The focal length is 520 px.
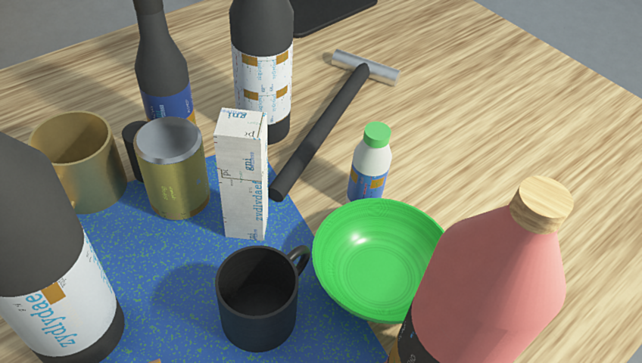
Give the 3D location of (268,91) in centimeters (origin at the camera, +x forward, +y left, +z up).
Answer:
(65.7, 6.6, 11.3)

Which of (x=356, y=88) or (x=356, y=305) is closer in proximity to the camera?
(x=356, y=305)

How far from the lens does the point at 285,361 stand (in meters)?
0.534

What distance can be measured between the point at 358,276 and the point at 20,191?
0.366 m

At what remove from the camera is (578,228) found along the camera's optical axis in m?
0.674

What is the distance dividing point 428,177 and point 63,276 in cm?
47.1

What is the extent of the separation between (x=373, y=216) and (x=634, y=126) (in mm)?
481

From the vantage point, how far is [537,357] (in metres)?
0.557

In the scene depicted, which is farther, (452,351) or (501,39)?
(501,39)

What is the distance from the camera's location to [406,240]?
62.4 cm

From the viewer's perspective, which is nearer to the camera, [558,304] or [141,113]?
[558,304]

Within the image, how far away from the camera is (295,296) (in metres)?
0.501

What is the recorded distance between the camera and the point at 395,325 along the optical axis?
22.39 inches

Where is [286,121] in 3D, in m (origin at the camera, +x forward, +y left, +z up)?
(0.721, 0.048, 0.083)

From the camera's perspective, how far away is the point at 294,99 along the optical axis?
2.617 feet

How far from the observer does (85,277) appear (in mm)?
438

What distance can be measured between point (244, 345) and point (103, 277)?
0.153 m
